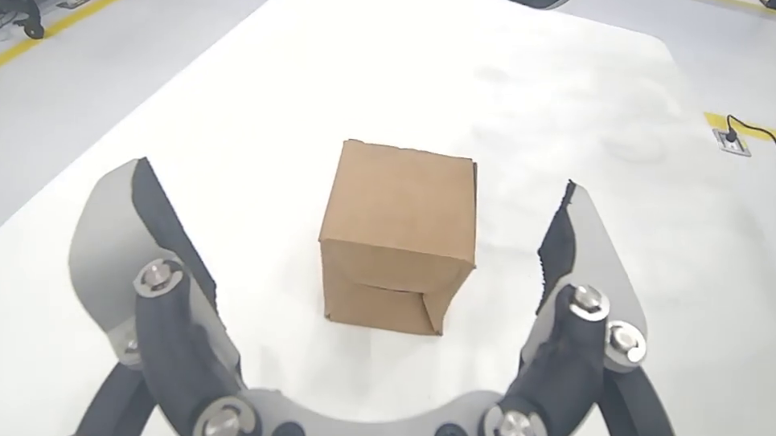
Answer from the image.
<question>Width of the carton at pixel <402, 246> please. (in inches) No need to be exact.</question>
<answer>3</answer>
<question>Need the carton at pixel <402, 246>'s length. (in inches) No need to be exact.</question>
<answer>4</answer>
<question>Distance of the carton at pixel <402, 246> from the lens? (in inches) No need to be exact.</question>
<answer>7</answer>
